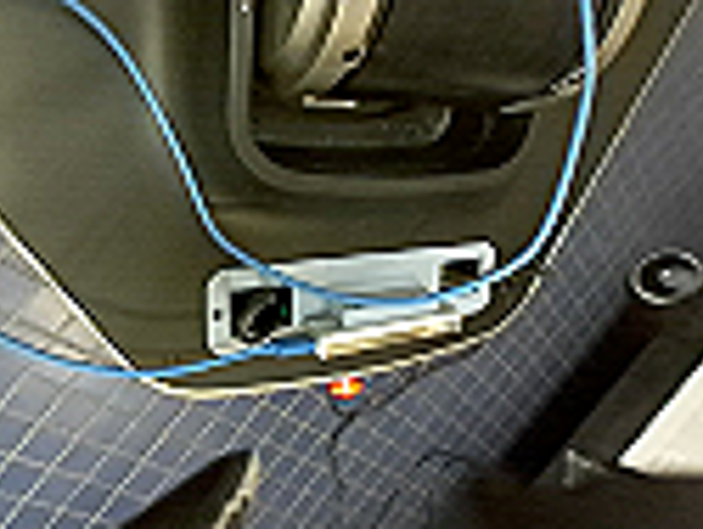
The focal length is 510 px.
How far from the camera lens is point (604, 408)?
3.302 feet

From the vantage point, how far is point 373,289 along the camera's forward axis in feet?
1.074

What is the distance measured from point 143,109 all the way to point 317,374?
7.31 inches

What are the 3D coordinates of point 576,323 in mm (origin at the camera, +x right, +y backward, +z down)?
(485, -1127, 129)

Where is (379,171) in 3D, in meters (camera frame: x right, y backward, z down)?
(0.016, -0.296, -0.054)

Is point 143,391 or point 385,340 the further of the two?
point 143,391

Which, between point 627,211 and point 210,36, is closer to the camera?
point 210,36

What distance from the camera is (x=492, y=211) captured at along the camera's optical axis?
37.0 centimetres

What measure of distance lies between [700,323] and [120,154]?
1.095 metres

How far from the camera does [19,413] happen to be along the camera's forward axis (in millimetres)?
552

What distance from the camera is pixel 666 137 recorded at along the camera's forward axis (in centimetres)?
105.7

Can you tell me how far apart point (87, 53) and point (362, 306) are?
18.9 centimetres

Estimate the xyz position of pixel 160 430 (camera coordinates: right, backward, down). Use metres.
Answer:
(-0.261, -0.661, 0.226)

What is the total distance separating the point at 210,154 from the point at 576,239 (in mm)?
918

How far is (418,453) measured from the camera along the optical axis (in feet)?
3.243

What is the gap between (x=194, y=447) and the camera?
0.701m

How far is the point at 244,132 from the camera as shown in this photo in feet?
0.773

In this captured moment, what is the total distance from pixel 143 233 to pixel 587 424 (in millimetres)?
1001

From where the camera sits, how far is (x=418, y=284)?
1.139ft

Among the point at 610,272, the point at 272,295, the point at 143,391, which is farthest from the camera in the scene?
the point at 610,272

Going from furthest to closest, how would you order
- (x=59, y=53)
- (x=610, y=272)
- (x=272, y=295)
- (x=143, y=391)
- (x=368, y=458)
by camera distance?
(x=610, y=272)
(x=368, y=458)
(x=143, y=391)
(x=272, y=295)
(x=59, y=53)

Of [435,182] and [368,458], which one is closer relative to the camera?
[435,182]

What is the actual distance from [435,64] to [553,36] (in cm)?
6.1
